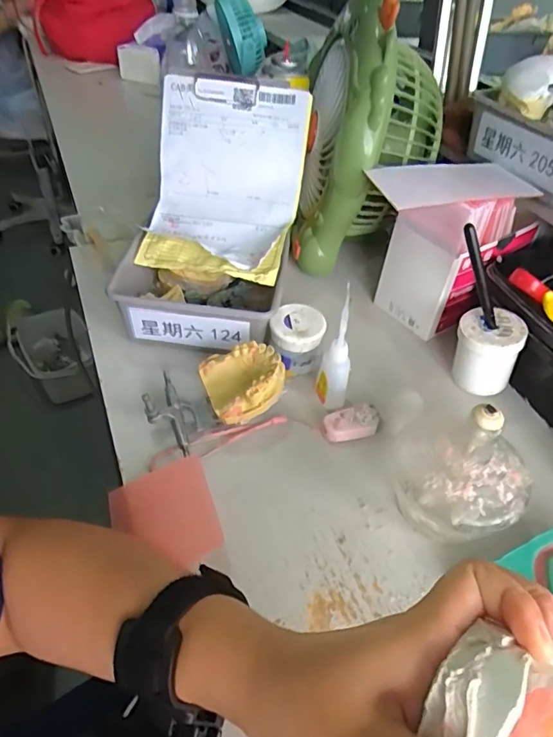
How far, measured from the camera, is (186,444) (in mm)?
385

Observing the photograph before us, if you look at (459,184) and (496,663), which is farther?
(459,184)

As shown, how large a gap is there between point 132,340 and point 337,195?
0.845 feet

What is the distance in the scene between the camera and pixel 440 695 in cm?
16.2

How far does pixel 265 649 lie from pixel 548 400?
368 mm

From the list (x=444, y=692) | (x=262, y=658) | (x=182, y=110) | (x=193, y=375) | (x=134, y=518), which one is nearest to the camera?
(x=444, y=692)

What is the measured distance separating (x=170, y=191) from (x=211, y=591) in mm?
422

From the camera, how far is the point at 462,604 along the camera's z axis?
0.185 metres

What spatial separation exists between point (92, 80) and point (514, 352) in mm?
1059

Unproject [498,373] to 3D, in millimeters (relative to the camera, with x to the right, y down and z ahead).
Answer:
(203, 5, 454)

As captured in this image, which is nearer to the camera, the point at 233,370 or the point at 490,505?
the point at 490,505

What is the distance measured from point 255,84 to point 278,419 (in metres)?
0.361

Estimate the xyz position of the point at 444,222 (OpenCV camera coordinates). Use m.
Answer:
(0.151, -0.132, 0.446)

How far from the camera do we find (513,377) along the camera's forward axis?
48.2 centimetres

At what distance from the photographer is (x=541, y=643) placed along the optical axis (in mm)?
169

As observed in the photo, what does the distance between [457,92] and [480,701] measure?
0.659 m

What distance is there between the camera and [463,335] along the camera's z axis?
17.73 inches

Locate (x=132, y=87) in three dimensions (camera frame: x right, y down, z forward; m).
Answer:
(-0.310, -0.605, 1.065)

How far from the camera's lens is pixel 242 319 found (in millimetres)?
439

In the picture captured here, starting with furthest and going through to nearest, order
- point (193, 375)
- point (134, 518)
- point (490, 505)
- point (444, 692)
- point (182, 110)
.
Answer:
point (182, 110) → point (193, 375) → point (134, 518) → point (490, 505) → point (444, 692)

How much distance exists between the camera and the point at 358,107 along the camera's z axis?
0.477 meters

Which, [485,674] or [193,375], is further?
[193,375]

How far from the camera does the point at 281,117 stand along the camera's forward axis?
1.716 feet
